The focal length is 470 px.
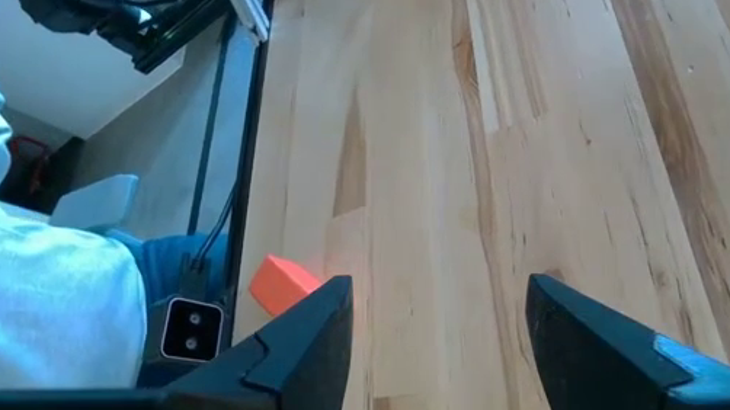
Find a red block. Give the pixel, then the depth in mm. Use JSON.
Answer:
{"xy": [282, 284], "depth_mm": 311}

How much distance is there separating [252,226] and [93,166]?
344.5 centimetres

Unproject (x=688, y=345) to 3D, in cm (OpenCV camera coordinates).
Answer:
(13.5, 5.8, 18.4)

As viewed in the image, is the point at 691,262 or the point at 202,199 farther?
the point at 202,199

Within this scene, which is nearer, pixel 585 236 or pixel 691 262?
pixel 691 262

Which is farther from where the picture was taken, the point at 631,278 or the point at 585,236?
the point at 585,236

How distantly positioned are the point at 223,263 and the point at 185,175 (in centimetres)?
221.2

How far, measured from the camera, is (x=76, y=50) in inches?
115.18

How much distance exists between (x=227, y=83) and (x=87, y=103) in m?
1.311

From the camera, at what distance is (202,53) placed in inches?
115.70

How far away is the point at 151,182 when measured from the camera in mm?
2692

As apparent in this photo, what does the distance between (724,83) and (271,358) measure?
24.6cm

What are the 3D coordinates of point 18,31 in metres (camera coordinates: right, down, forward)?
(-1.928, -0.968, 2.769)

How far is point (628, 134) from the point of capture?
231mm

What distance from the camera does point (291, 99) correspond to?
443 millimetres

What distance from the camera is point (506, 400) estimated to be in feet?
0.733

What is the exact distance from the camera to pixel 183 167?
250.5 cm

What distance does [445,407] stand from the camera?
9.51 inches
